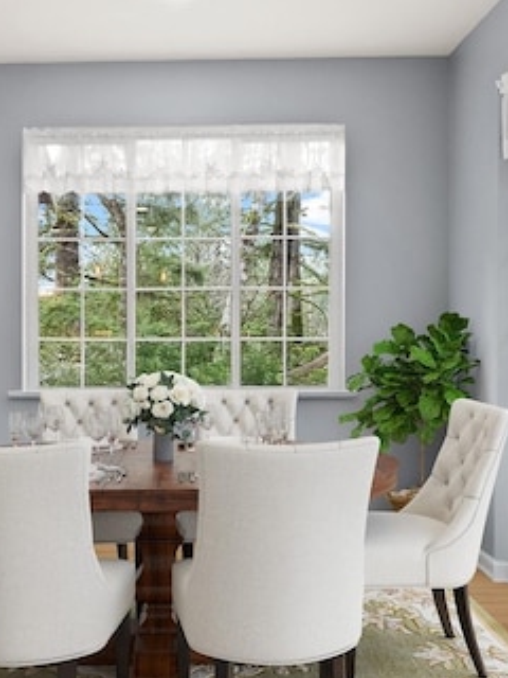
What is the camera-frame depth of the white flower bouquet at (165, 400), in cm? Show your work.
Edges: (127, 404), (204, 404)
Actual size across the view: about 29.1 cm
Size in pixels = 204 - 127 = 77 px
Focal length: about 790 px
Distance = focal length * actual size / size in pixels = 790 * 29.1 / 77 = 298.6 cm
